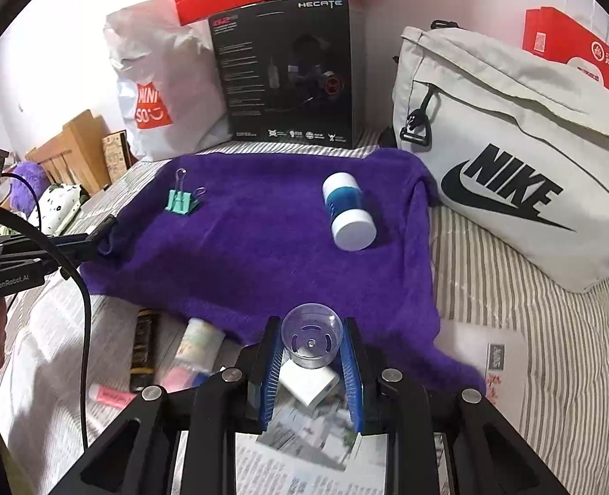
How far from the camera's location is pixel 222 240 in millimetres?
257

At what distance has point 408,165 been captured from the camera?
0.824 ft

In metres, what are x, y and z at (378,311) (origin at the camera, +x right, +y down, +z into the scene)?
(0.055, 0.047, 0.188)

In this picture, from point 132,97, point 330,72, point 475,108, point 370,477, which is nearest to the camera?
point 370,477

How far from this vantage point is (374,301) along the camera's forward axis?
7.66 inches

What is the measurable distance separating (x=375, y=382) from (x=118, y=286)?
23.6cm

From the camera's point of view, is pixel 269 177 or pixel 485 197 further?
pixel 269 177

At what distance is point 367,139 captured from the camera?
1.299 ft

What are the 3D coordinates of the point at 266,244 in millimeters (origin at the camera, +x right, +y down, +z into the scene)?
(-35, -3, 248)

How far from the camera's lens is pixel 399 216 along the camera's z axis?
0.818 feet

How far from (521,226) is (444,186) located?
9.1 centimetres

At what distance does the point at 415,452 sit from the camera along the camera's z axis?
0.043 metres

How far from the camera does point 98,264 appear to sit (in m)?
0.219

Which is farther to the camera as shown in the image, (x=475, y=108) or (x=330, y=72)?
(x=330, y=72)

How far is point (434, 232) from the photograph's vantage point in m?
0.244

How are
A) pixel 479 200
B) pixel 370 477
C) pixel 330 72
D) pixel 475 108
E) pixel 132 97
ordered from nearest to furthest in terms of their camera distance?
pixel 370 477, pixel 475 108, pixel 479 200, pixel 330 72, pixel 132 97

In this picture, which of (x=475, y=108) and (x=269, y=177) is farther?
(x=269, y=177)

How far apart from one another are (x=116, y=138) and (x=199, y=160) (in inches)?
23.43

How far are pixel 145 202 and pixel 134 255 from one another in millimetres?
76

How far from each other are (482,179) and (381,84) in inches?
9.71

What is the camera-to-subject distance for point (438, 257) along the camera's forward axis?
223 millimetres

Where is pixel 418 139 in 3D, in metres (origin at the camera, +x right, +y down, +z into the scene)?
(0.114, -0.111, 0.236)

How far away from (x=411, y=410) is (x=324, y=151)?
36.8 cm
